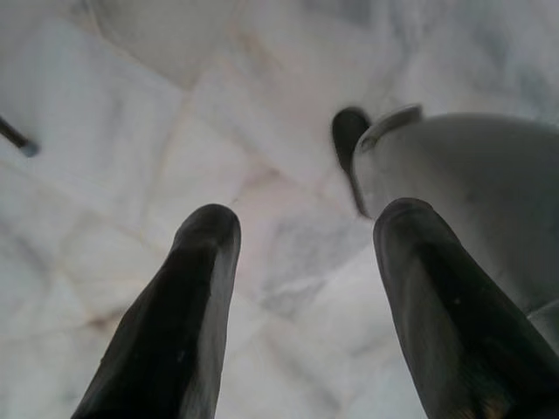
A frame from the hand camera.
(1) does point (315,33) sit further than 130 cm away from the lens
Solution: no
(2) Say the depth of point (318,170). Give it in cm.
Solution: 58.8 cm
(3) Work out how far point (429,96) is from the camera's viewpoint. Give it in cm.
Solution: 55.2 cm
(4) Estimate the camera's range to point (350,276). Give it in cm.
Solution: 62.8 cm
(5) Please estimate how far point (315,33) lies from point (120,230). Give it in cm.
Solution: 47.4 cm
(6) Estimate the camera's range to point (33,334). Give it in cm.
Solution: 74.6 cm
